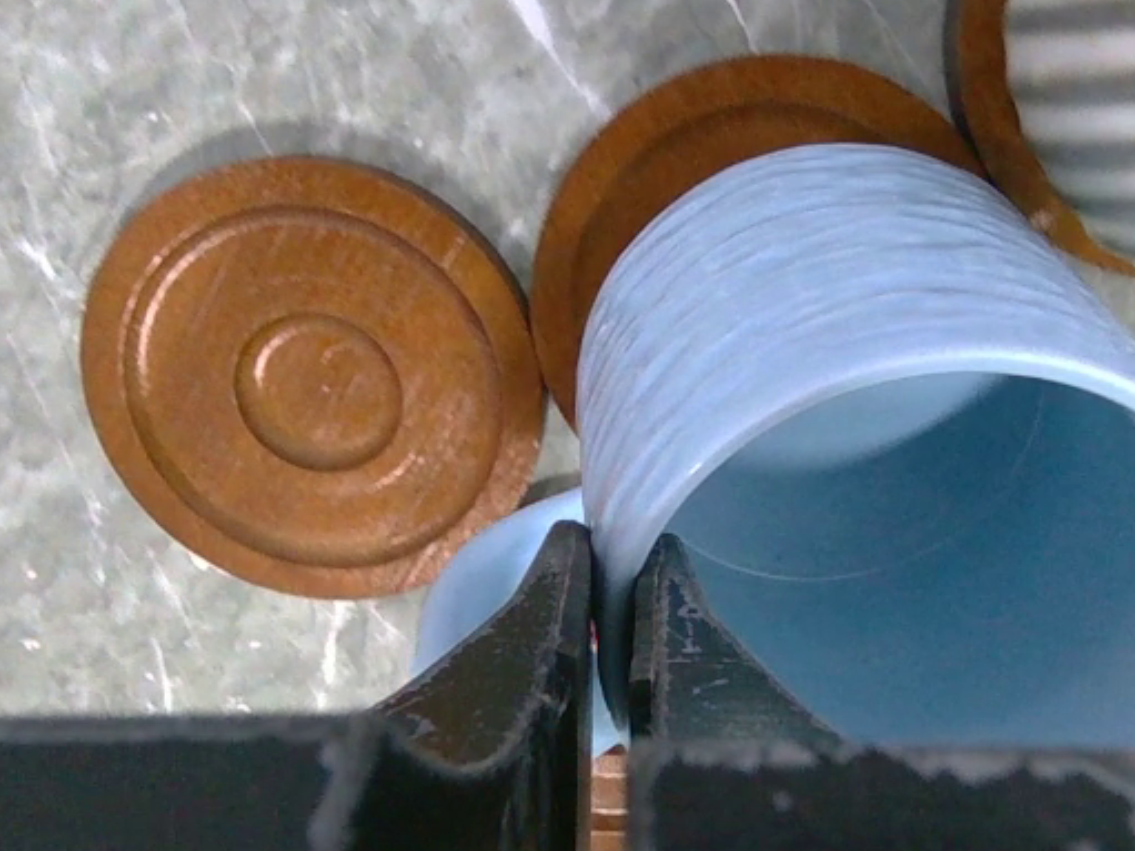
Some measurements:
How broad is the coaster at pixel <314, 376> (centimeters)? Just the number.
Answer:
10.8
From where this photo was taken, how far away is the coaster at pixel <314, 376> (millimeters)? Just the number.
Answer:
229
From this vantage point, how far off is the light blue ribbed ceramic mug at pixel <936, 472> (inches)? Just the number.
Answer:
8.0
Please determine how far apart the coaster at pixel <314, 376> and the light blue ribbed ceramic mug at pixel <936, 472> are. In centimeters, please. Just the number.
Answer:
14.5
